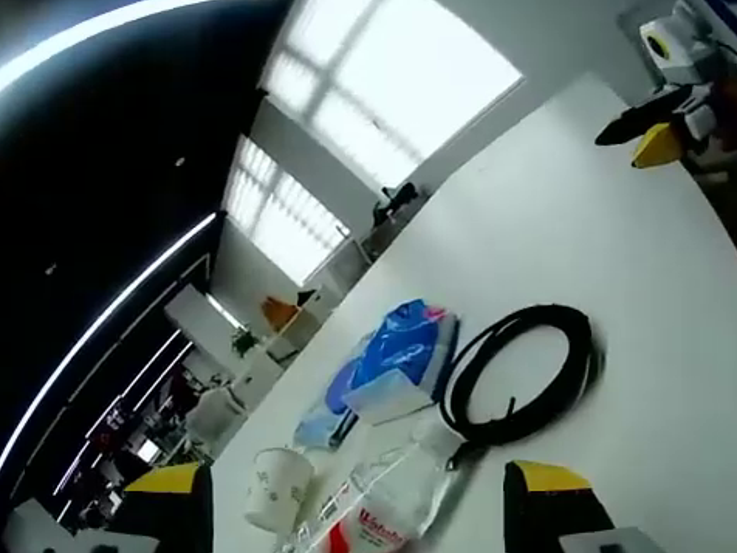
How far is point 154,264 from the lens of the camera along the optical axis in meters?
3.662

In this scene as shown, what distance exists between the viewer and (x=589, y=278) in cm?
24.2

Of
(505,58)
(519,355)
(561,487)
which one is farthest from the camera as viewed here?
(505,58)

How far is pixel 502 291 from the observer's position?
0.353m

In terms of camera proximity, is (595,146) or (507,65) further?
(507,65)

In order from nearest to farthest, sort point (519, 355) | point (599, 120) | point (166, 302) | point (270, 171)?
1. point (519, 355)
2. point (599, 120)
3. point (270, 171)
4. point (166, 302)

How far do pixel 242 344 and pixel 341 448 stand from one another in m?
3.671

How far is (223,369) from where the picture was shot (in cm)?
448.3

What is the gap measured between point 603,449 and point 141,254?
455.0 centimetres

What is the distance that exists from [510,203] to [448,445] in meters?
0.504

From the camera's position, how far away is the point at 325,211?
356.5cm

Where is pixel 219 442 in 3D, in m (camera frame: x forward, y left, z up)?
(2.331, 1.291, -1.386)

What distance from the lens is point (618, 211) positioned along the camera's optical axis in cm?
26.6

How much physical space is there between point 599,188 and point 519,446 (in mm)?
339

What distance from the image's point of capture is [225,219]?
4781 mm

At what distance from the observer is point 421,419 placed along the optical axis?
0.927 feet

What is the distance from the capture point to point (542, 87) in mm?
1653

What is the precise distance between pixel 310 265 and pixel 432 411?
4.169 meters

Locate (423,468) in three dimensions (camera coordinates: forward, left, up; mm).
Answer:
(187, -37, -126)

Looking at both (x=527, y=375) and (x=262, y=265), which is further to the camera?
(x=262, y=265)

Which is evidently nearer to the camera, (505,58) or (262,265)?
(505,58)

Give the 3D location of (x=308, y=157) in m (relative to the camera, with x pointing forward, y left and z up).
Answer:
(3.158, 0.599, 1.227)

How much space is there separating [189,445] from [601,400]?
10.100ft
